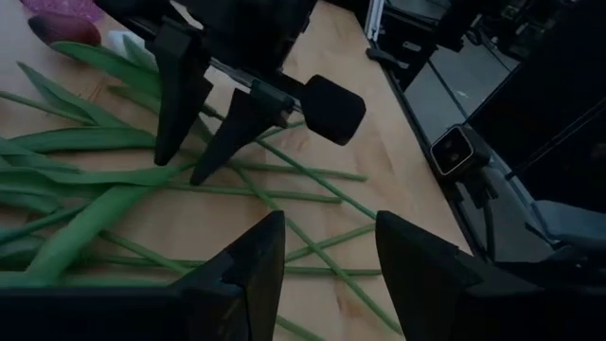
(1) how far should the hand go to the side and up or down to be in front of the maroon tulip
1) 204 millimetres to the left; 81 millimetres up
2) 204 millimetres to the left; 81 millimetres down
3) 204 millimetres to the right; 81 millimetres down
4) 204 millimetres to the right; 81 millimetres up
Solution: 1
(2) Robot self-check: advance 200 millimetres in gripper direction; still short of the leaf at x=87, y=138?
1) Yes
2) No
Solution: 2
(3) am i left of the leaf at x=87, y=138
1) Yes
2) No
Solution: 2
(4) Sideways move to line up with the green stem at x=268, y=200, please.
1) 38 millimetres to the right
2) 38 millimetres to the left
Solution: 2
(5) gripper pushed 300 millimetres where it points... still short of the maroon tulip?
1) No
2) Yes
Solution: 1
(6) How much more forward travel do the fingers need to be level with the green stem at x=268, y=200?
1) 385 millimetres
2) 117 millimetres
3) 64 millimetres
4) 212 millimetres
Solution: 2
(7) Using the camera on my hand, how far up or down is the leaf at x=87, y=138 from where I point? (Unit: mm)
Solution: 5 millimetres up
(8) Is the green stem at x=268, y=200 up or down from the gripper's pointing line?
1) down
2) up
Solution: 1
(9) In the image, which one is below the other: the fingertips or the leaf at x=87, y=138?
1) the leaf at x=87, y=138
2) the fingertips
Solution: 2
